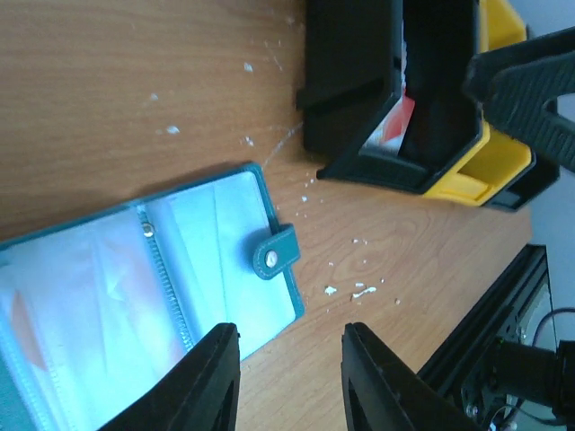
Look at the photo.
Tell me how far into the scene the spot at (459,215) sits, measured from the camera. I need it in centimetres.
Around 40.9 centimetres.
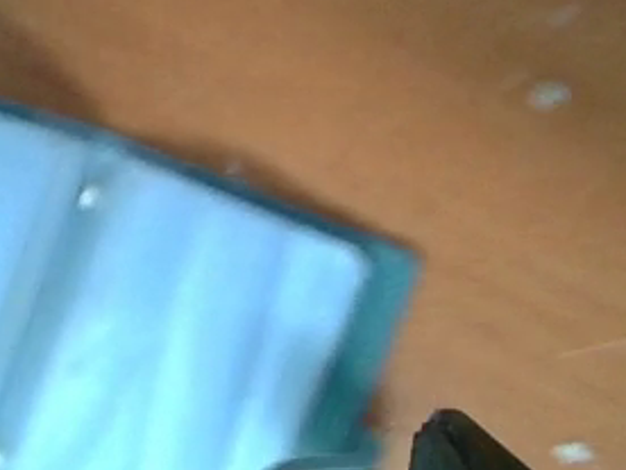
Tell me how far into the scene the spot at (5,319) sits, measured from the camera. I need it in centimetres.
Around 20.5 centimetres.
